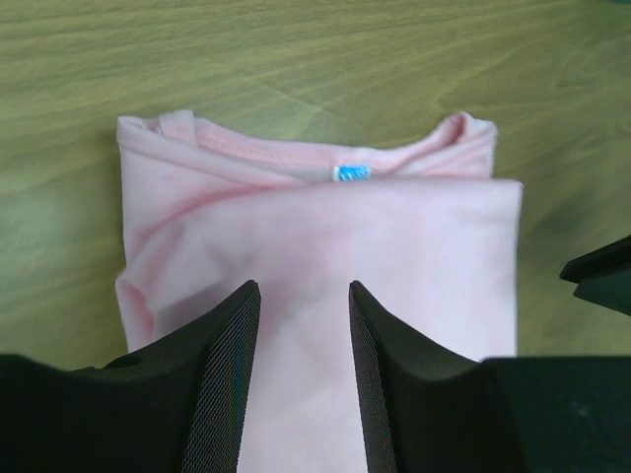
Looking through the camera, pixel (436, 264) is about twenty-three centimetres away.
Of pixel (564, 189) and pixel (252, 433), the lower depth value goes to pixel (252, 433).
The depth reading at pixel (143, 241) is sixteen centimetres.
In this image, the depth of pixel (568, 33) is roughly thirty-one centimetres.
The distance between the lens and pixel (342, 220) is nineteen centimetres.
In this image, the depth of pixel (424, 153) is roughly twenty-four centimetres.
